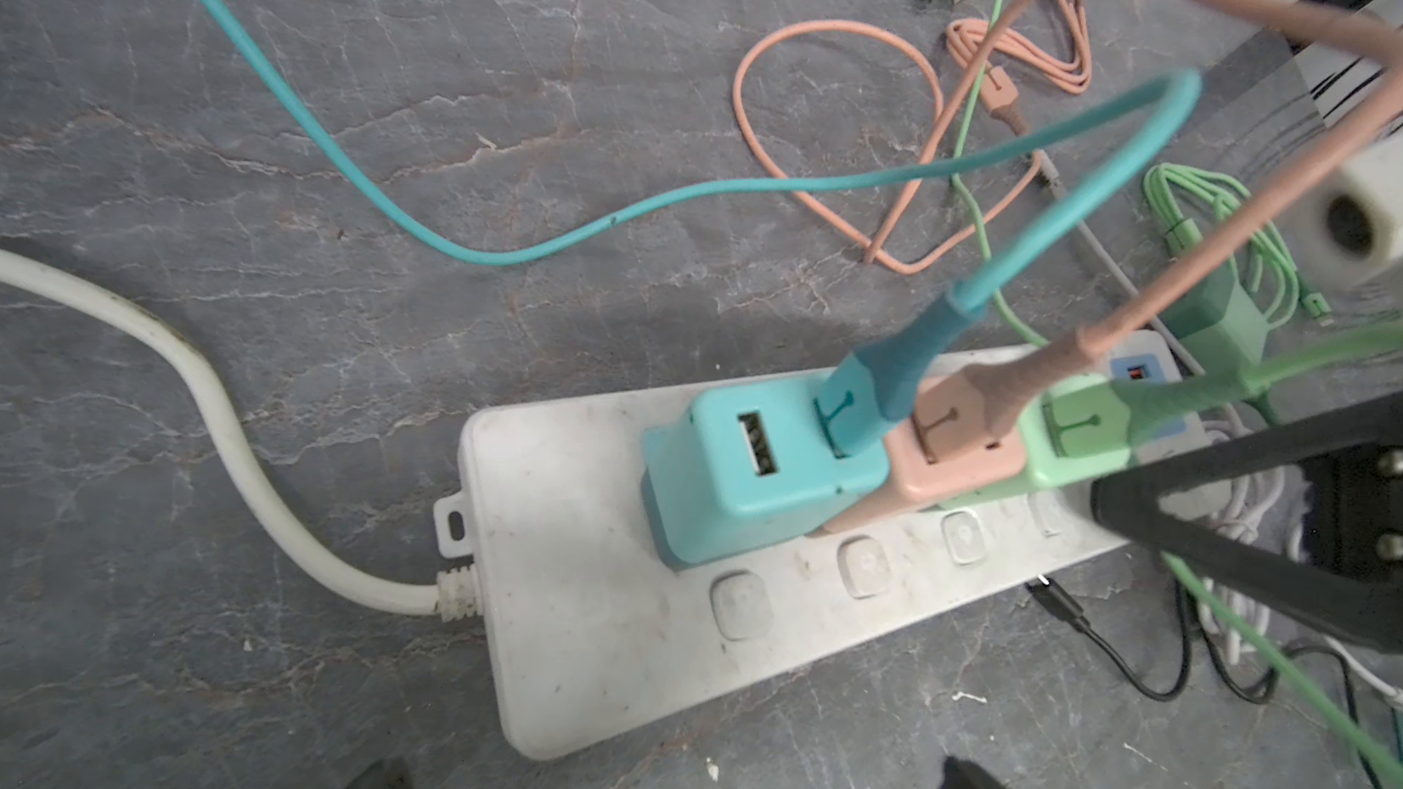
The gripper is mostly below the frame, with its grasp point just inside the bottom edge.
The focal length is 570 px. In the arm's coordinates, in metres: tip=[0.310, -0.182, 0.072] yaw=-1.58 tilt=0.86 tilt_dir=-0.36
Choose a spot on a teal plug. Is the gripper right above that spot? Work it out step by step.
Teal plug: pixel (746, 477)
Where the gripper would land: (613, 746)
Offset right in the picture ≈ 0.011 m
Offset up in the picture ≈ 0.047 m
Picture right, in the arm's axes = (cos(yaw), sin(yaw)) = (cos(-1.58), sin(-1.58)) = (-0.009, -1.000)
Picture up, in the arm's axes = (-sin(yaw), cos(yaw)) = (1.000, -0.009)
Move = offset right * picture right + offset up * picture up = 0.011 * (-0.009, -1.000) + 0.047 * (1.000, -0.009) = (0.047, -0.011) m
Goal = tip + move = (0.310, -0.182) + (0.047, -0.011) = (0.357, -0.193) m
Length of the move = sqrt(0.047^2 + (-0.011)^2) = 0.048 m
Lined up (within 0.02 m)? 0.048 >= 0.02, so no
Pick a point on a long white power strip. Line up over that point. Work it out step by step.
Long white power strip: pixel (622, 639)
Where the gripper would land: (613, 746)
Offset right in the picture ≈ 0.001 m
Offset up in the picture ≈ 0.022 m
Picture right, in the arm's axes = (cos(yaw), sin(yaw)) = (cos(-1.58), sin(-1.58)) = (-0.009, -1.000)
Picture up, in the arm's axes = (-sin(yaw), cos(yaw)) = (1.000, -0.009)
Move = offset right * picture right + offset up * picture up = 0.001 * (-0.009, -1.000) + 0.022 * (1.000, -0.009) = (0.022, -0.001) m
Goal = tip + move = (0.310, -0.182) + (0.022, -0.001) = (0.332, -0.183) m
Length of the move = sqrt(0.022^2 + (-0.001)^2) = 0.022 m
Lined up before the move (within 0.02 m)? 0.022 >= 0.02, so no
